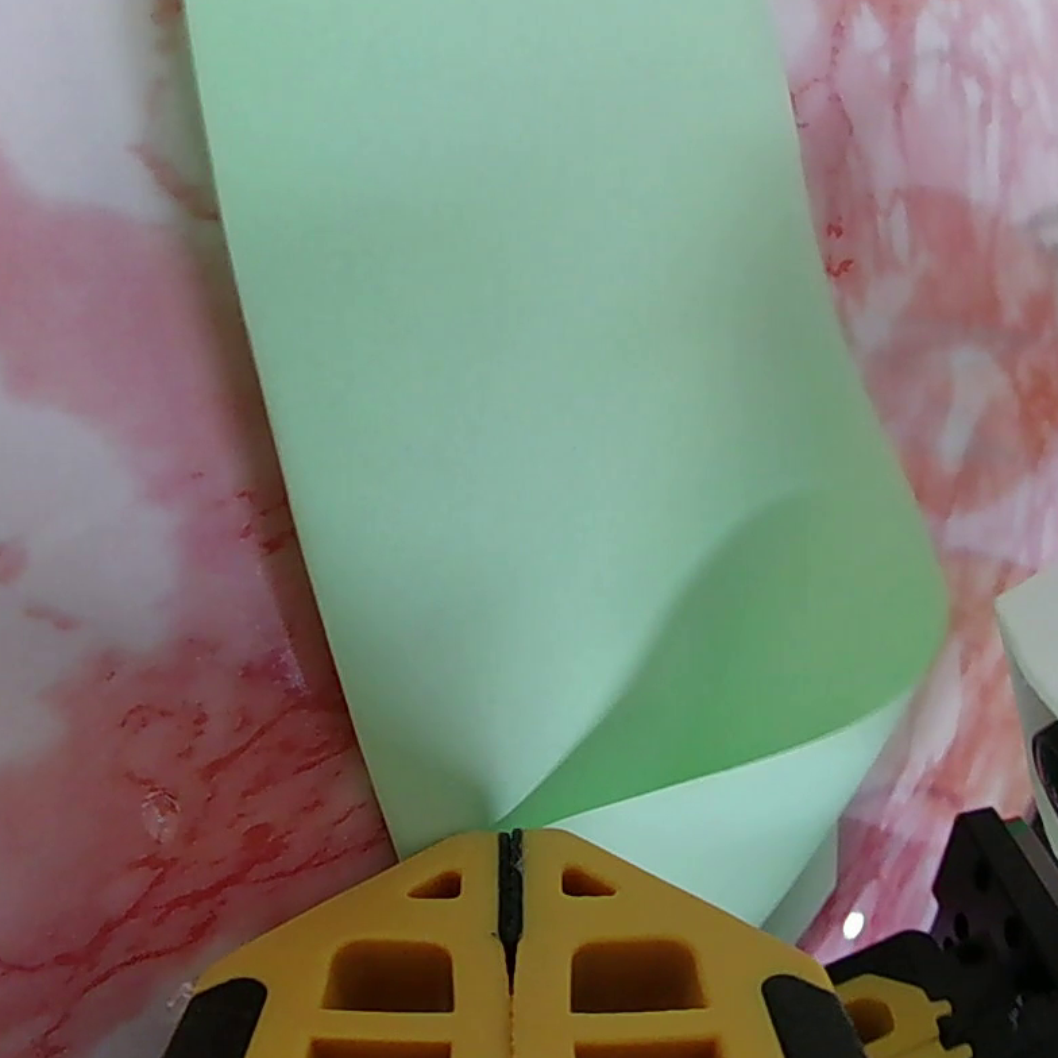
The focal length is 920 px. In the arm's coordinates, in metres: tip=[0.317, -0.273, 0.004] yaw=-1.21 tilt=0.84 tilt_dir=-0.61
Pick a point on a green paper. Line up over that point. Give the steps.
Green paper: at (617, 551)
Where the gripper would land: (451, 837)
Gap right in the picture ≈ 0.020 m
Gap up in the picture ≈ 0.031 m
Picture right, in the arm's axes = (cos(yaw), sin(yaw)) = (cos(-1.21), sin(-1.21)) = (0.353, -0.936)
Picture up, in the arm's axes = (-sin(yaw), cos(yaw)) = (0.936, 0.353)
Move = gap right * picture right + gap up * picture up = 0.020 * (0.353, -0.936) + 0.031 * (0.936, 0.353) = (0.036, -0.008) m
Goal = tip + move = (0.317, -0.273) + (0.036, -0.008) = (0.353, -0.281) m
Distance to move = sqrt(0.036^2 + (-0.008)^2) = 0.037 m
Lined up before the move (within 0.02 m)? 0.037 >= 0.02, so no
